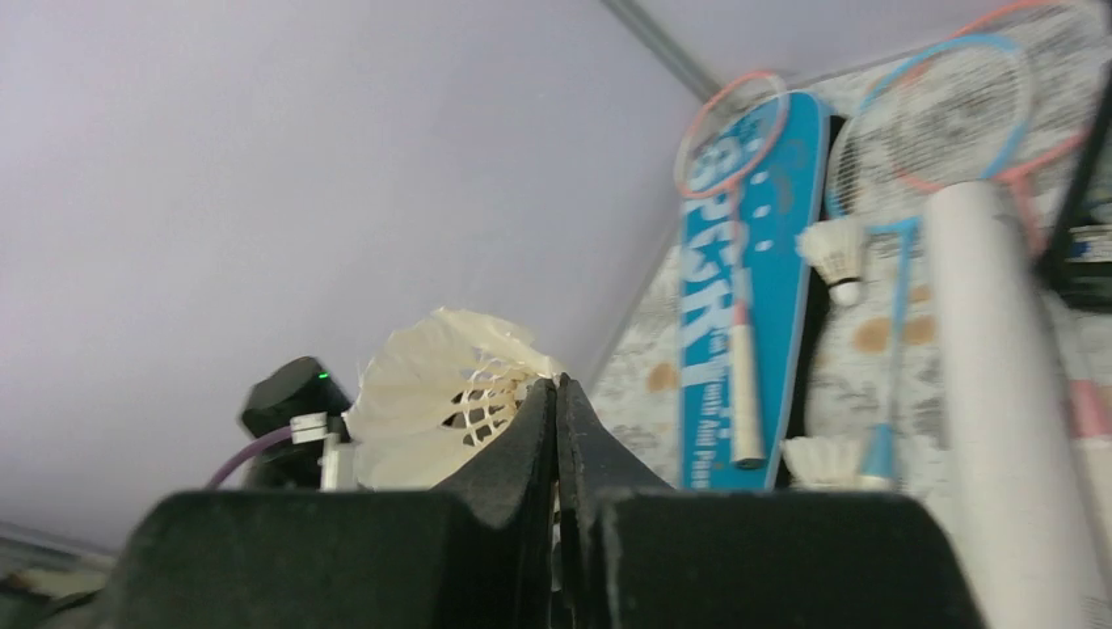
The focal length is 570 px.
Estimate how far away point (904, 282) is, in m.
0.532
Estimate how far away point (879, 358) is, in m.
0.515
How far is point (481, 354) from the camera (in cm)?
15.2
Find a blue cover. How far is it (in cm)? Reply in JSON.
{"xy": [782, 199], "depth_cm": 70.9}
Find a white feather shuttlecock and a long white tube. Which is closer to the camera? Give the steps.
White feather shuttlecock: at (832, 241), depth ≈ 57.2 cm
Long white tube: at (1028, 543), depth ≈ 32.0 cm
Comparison: 32.0 < 57.2
Answer: long white tube
